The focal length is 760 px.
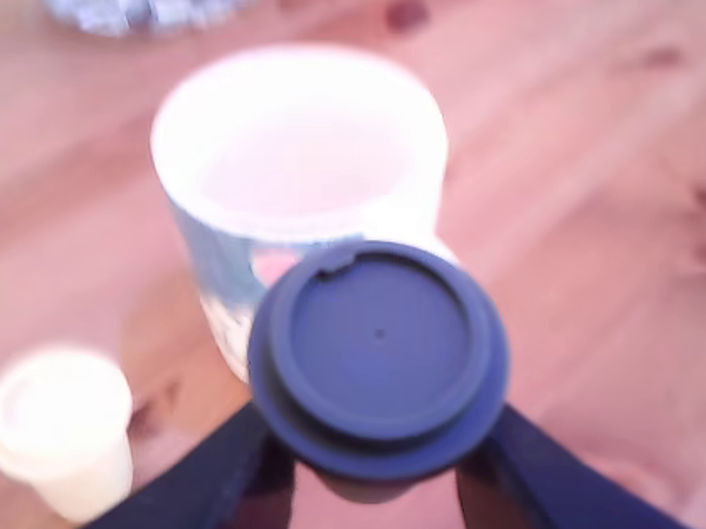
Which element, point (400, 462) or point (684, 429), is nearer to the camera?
point (400, 462)

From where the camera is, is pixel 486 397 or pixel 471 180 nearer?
pixel 486 397

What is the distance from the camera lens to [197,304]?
10.88 inches

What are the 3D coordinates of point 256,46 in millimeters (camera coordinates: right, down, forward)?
(-52, -117, 399)

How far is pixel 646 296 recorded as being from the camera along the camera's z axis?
276 millimetres

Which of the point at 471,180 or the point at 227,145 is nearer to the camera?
the point at 227,145

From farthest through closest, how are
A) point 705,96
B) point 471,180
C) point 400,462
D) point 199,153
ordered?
point 705,96 > point 471,180 > point 199,153 > point 400,462

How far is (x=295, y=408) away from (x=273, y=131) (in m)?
0.172

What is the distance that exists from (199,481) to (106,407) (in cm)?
12.0

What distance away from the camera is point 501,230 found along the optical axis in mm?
300

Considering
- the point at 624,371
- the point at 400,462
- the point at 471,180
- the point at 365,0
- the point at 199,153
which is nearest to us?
the point at 400,462

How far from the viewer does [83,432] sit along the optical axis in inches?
7.69

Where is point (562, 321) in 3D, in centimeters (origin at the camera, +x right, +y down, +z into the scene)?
(7.3, 2.0, 26.9)

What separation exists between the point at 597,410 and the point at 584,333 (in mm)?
31

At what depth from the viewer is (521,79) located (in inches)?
14.71

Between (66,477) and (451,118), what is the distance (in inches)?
9.17

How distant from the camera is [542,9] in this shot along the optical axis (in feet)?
1.382

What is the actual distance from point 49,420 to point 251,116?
10.9 centimetres

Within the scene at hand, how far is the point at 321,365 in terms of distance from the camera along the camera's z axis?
91 mm

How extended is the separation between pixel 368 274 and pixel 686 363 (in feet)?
0.635

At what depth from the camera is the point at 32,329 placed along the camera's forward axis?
0.269 m

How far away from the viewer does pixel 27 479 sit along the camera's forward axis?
0.191m

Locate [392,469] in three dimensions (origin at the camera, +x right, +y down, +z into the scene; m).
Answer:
(0.004, 0.023, 0.087)
